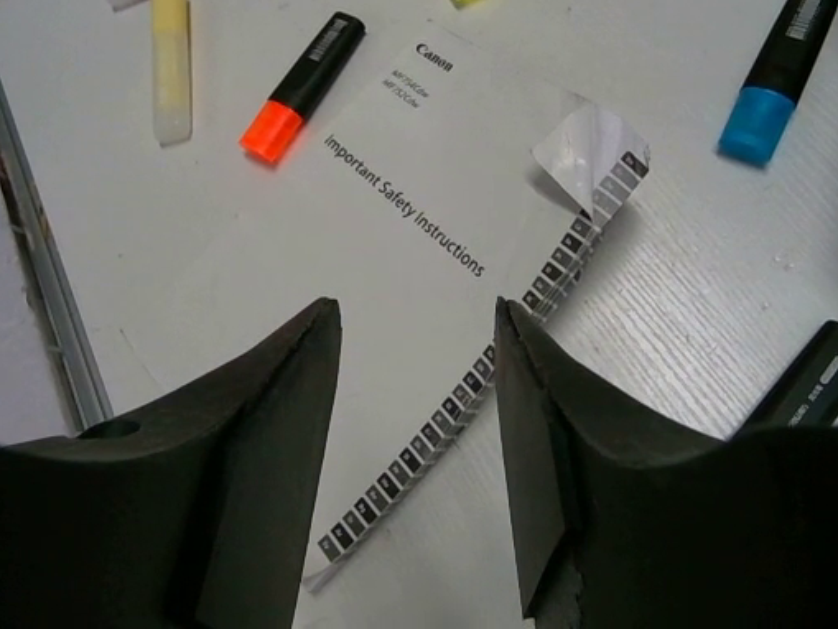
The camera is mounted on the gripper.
Operator: Is the separation between the white booklet seen at column 422, row 209 and the tool tip below 0.084 m? Return JSON.
Robot: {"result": false}
Operator: Is the separation between the orange highlighter seen at column 302, row 89 and the tool tip below 0.14 m? Return JSON.
Robot: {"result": false}
Operator: Is the separation between the blue highlighter seen at column 777, row 78 and the tool tip below 0.2 m? Return JSON.
Robot: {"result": false}
